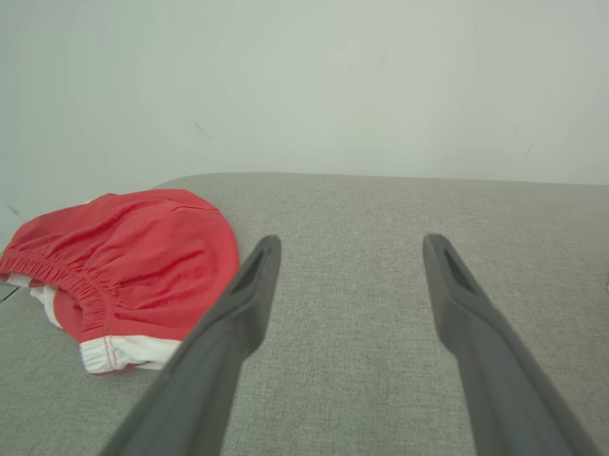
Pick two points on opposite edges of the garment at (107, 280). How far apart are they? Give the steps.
Physical size ≈ 16.8 cm
Edge pixels: (59, 326), (197, 197)
Size in pixels = sqrt((197 - 59)^2 + (326 - 197)^2) = 189 px
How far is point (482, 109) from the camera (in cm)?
59.0
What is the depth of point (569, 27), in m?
0.525
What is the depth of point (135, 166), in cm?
66.9
